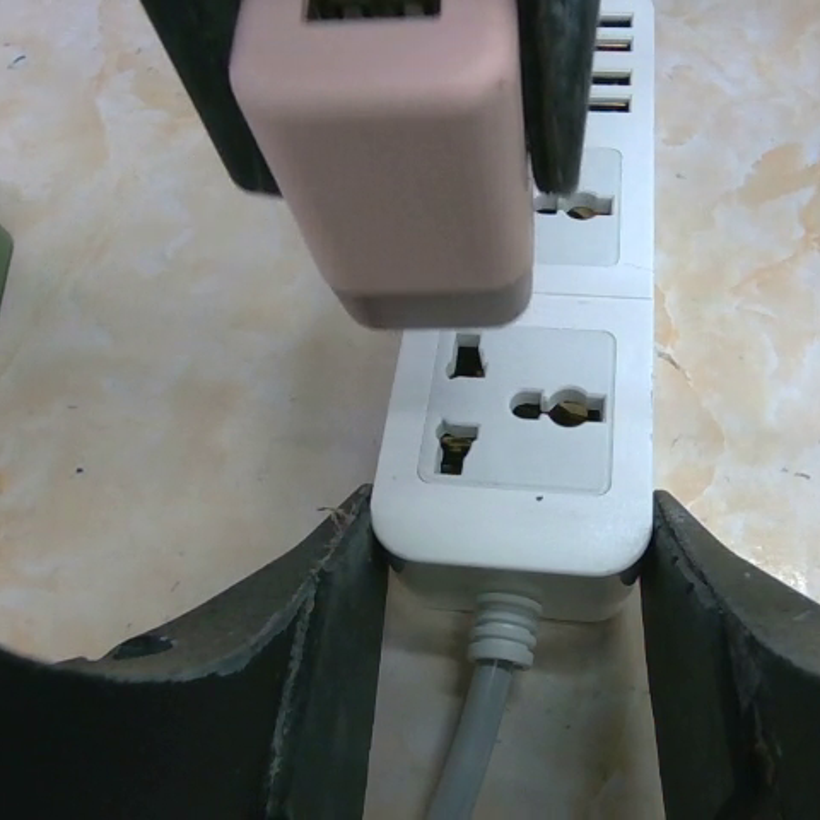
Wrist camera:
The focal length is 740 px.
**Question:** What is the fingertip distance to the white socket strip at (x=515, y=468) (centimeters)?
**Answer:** The gap between the jaw tips and the white socket strip at (x=515, y=468) is about 2.2 centimeters.

